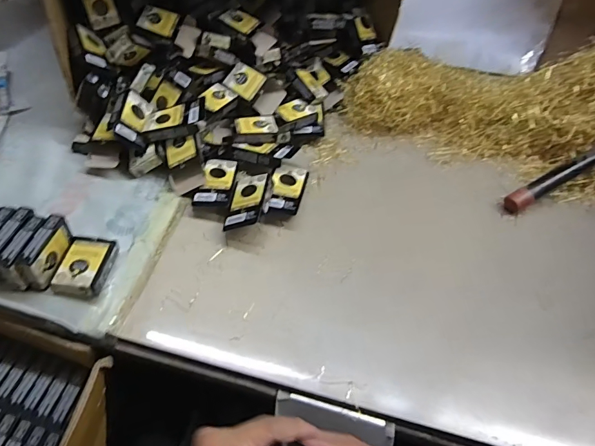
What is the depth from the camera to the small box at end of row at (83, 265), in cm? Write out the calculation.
Opposite edges: (98, 239), (71, 296)
Actual size across the line of sight: about 7.6 cm
Size in the image = sqrt((98 - 71)^2 + (296 - 239)^2) = 63 px
Focal length: about 410 px
Depth = focal length * actual size / size in the image = 410 * 7.6 / 63 = 49.5 cm
